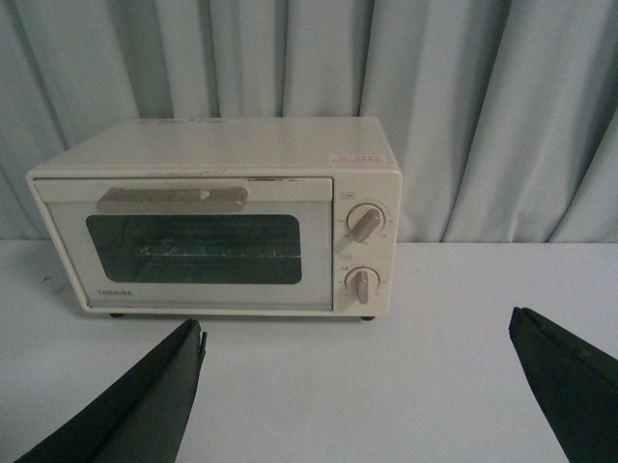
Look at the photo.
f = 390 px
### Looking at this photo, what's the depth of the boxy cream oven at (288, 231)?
Roughly 15.4 in from the viewpoint.

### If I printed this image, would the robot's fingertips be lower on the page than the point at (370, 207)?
Yes.

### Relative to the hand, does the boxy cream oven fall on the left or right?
Left.

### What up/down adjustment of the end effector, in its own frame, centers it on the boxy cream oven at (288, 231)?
It's 4.8 in down in the gripper's frame.

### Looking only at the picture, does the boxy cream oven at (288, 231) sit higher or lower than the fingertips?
The boxy cream oven at (288, 231) is higher in the picture.

